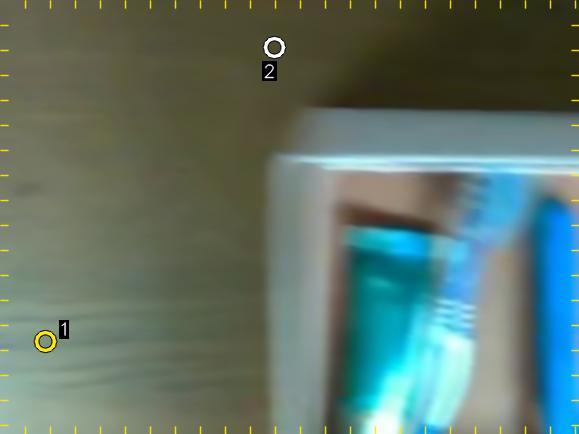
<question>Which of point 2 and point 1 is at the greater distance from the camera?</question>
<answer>Point 1, by depth.</answer>
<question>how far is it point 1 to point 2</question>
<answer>Around 129 millimetres, point to point.</answer>
